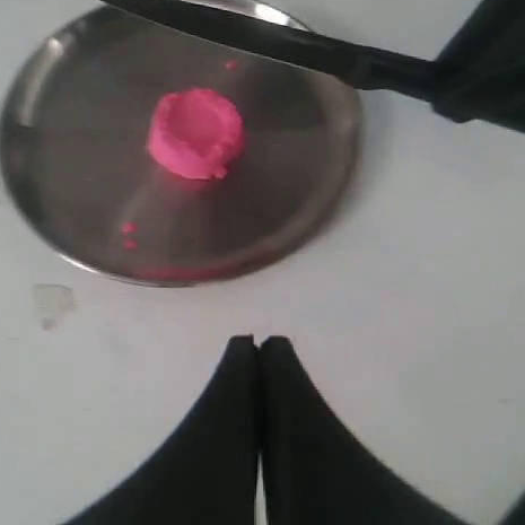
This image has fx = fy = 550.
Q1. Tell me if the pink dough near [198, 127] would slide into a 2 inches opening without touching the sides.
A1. no

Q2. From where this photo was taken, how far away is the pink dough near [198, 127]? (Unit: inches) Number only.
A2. 15.6

